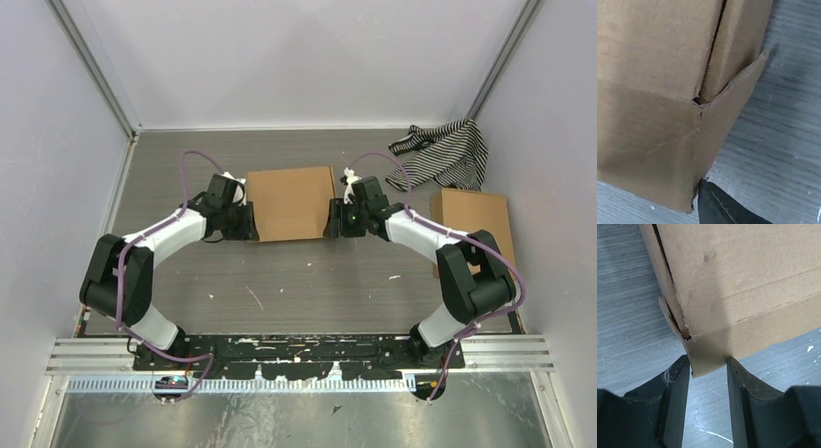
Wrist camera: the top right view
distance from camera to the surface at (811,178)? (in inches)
About 6.9 inches.
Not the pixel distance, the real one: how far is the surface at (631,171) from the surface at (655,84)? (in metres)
roughly 0.035 metres
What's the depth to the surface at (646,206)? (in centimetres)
It's 19.8 centimetres away.
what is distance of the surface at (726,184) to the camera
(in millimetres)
The depth is 185 millimetres.
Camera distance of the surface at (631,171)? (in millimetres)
Roughly 127 millimetres from the viewpoint.
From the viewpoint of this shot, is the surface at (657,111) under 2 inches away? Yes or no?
no
